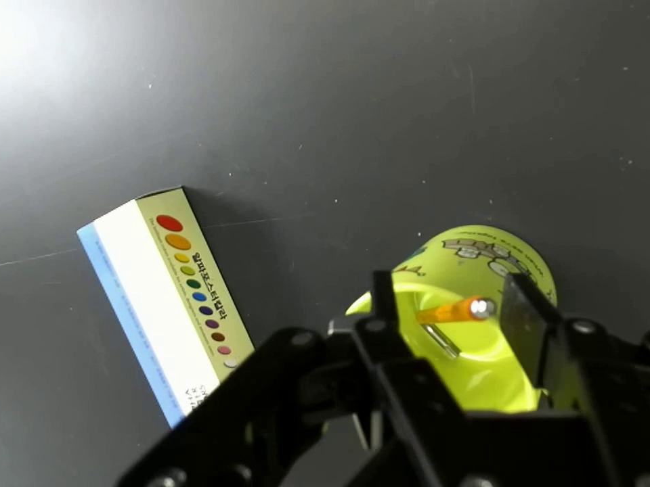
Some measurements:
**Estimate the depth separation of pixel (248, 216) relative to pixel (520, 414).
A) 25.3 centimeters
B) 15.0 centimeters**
A

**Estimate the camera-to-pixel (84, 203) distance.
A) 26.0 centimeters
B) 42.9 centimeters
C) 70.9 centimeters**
B

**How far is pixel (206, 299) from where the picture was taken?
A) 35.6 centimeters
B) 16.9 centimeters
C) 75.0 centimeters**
A

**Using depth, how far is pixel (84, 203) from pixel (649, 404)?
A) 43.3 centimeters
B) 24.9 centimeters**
A

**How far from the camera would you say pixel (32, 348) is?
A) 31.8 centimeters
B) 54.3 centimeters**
B

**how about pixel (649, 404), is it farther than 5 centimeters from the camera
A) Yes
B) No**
A

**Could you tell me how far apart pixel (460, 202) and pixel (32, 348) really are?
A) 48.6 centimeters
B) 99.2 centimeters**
A

